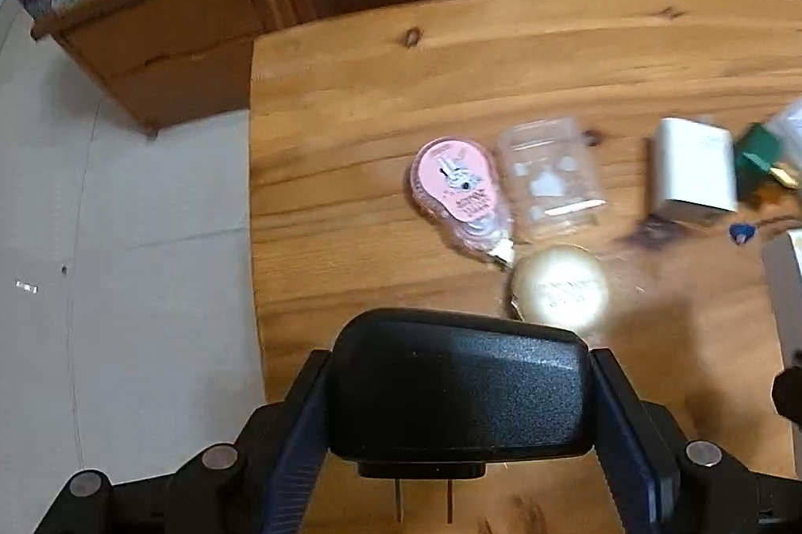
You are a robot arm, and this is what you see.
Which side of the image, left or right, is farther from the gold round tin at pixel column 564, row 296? Left
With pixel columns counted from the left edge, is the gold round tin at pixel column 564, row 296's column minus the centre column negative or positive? Positive
